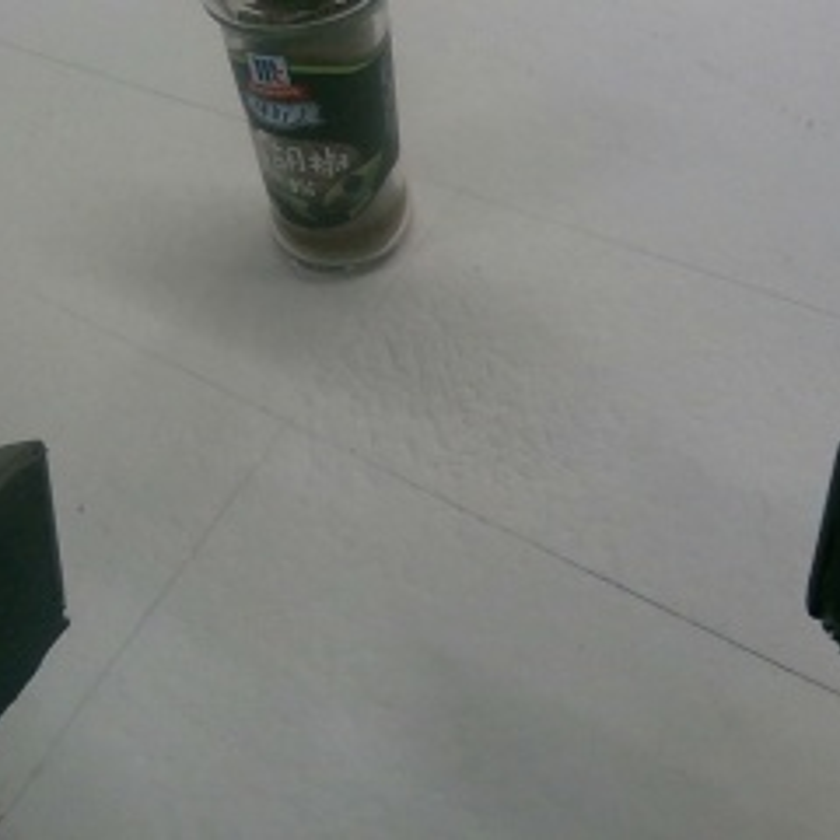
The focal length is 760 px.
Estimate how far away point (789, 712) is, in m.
0.15
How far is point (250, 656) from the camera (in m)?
0.17
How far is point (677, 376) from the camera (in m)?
0.19
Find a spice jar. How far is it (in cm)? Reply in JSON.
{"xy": [306, 43], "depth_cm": 15.6}
